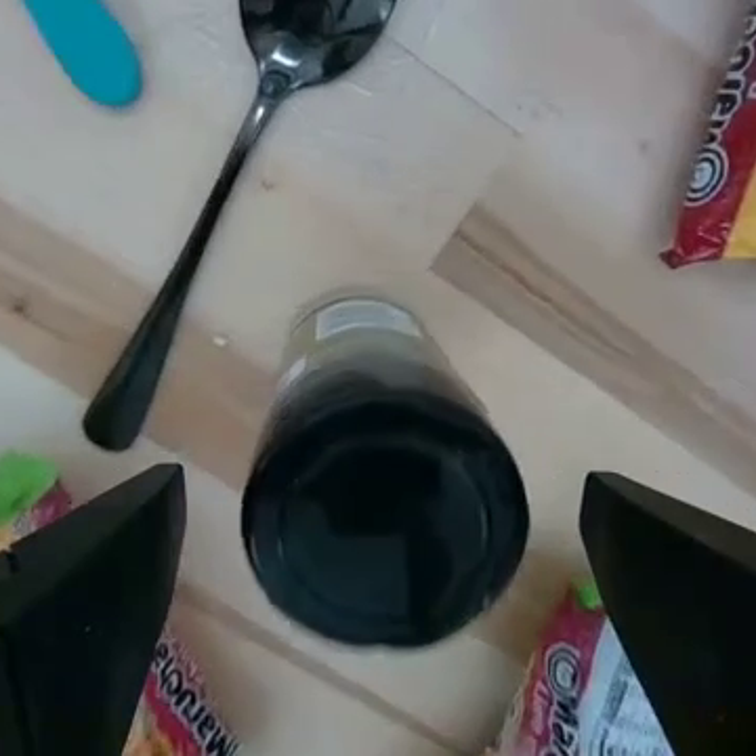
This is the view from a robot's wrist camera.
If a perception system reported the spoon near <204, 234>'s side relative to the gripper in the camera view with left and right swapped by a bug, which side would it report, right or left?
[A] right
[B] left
A
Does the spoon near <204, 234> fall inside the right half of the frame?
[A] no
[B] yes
A
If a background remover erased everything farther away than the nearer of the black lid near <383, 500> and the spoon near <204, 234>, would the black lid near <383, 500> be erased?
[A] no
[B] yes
A
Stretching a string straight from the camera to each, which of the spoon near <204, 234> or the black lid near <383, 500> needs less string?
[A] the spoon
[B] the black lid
B
